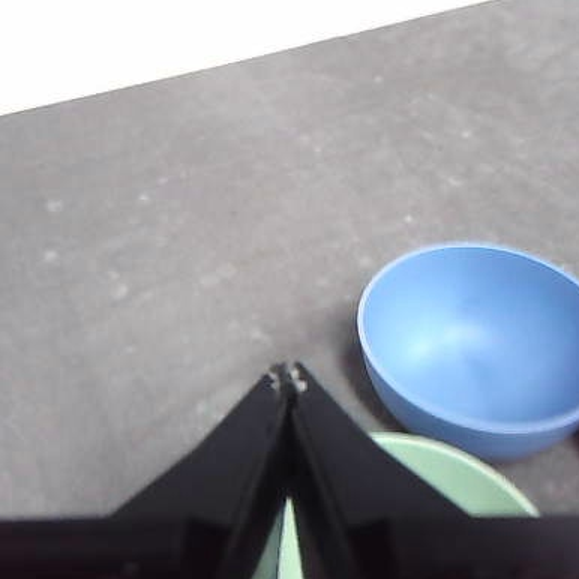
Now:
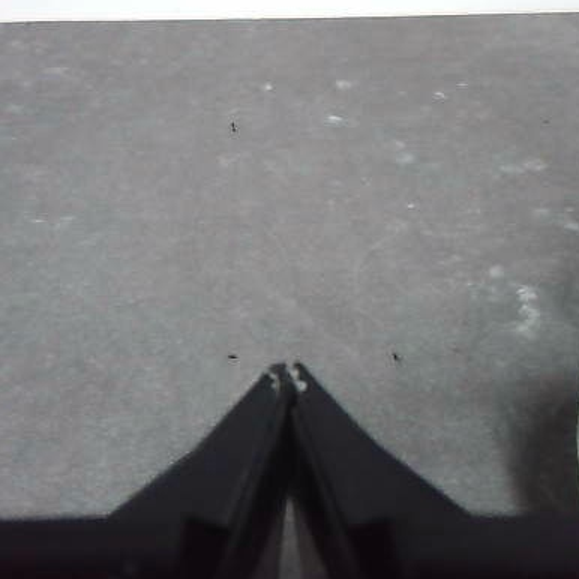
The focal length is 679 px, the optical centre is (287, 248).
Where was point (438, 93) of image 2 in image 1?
[142, 197]
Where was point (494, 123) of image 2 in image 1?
[191, 226]
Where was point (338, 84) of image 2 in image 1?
[49, 207]
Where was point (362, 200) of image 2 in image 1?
[88, 356]
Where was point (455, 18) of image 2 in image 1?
[149, 87]
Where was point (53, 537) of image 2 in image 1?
on the gripper
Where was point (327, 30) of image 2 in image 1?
[30, 130]
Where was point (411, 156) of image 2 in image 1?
[125, 288]
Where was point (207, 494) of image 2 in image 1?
on the gripper
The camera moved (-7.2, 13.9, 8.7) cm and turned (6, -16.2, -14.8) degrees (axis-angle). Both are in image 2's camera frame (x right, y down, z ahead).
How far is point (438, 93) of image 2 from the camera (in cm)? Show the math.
Same point in image 1: (142, 197)
Lens distortion: small
Without the rotation = (142, 197) rotated by (-6, 16.2, 14.8) degrees = (343, 258)
Parallax in y = 258 − 93 = 165 px
Pixels from centre = 258 − 248 = 10 px
Depth = (focal length × move down − pixels from centre × move ahead) / parallax = (679 × 13.9 − 10 × 8.7) / 165 = (9438.1 − 87) / 165 = 9351.1 / 165 = 56.7 cm
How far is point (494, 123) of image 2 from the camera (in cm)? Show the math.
Same point in image 1: (191, 226)
Lens distortion: small
Without the rotation = (191, 226) rotated by (-6, 16.2, 14.8) degrees = (382, 298)
Parallax in y = 298 − 123 = 175 px
Pixels from centre = 298 − 248 = 50 px
Depth = (focal length × move down − pixels from centre × move ahead) / parallax = (679 × 13.9 − 50 × 8.7) / 175 = (9438.1 − 435) / 175 = 9003.1 / 175 = 51.4 cm
